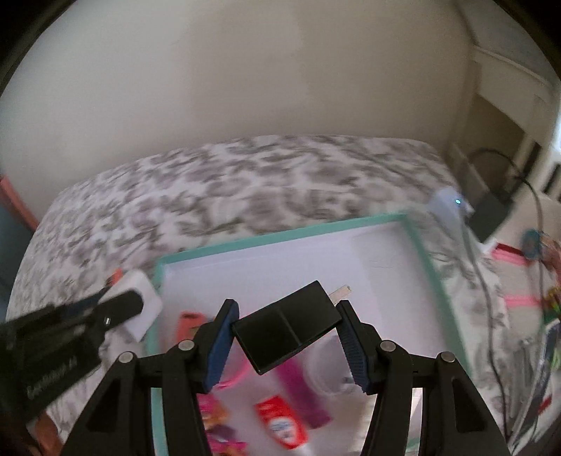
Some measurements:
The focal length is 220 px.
| measured depth of the pink strip near (305,396) | 148 millimetres. |
| viewer distance to the black adapter near (287,332) | 95 millimetres. |
| distance from camera to the red-and-white packet near (282,423) | 129 millimetres. |
